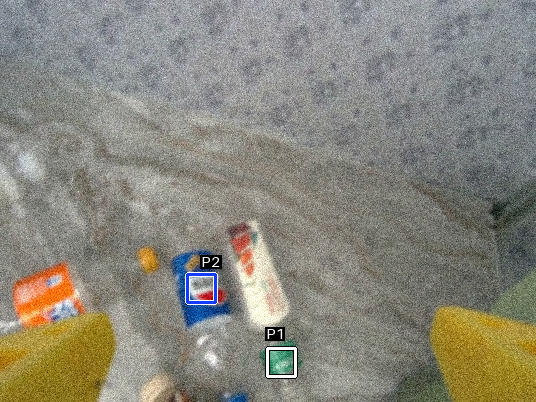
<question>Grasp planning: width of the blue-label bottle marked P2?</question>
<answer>around 4.8 cm</answer>
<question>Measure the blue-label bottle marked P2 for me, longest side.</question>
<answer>around 8.4 cm</answer>
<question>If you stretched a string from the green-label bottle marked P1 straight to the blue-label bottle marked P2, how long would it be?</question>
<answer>around 11.2 cm</answer>
